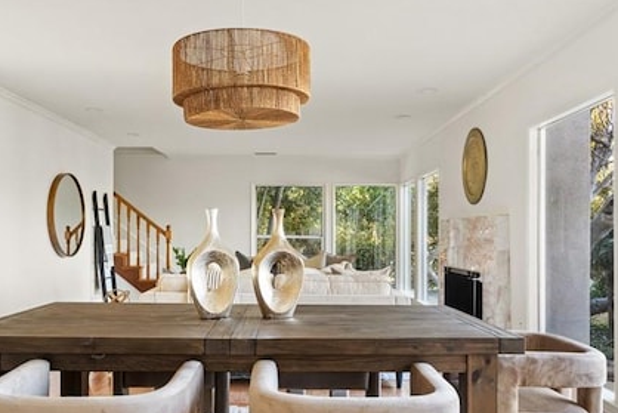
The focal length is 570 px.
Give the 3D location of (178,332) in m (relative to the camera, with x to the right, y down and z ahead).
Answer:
(-0.49, 0.47, 2.10)

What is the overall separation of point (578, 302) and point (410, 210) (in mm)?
5692

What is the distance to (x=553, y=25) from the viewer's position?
11.9 ft

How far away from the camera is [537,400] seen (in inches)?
94.6

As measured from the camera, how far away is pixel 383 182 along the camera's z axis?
10128 millimetres

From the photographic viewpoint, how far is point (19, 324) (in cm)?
221

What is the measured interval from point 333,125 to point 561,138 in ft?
10.2

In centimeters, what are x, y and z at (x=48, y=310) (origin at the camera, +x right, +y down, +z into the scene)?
(-124, 49, 264)

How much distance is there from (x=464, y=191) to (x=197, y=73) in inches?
162

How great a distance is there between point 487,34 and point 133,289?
7.20m

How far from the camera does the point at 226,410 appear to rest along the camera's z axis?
3.01m

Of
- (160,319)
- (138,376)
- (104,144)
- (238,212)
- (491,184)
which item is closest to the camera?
(160,319)

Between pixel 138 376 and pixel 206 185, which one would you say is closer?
pixel 138 376

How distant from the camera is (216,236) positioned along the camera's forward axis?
2.41 m

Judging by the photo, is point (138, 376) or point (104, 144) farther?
point (104, 144)

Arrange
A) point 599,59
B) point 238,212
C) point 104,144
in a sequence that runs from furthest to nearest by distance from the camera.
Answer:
1. point 238,212
2. point 104,144
3. point 599,59

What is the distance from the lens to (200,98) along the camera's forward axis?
2.58m

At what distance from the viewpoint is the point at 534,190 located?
4442mm

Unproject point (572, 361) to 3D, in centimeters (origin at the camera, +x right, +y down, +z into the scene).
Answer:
(102, 61, 225)

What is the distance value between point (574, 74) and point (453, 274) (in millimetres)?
2766

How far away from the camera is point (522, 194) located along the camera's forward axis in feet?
15.0

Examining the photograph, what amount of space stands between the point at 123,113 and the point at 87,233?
2062 mm

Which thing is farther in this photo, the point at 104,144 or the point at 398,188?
the point at 398,188
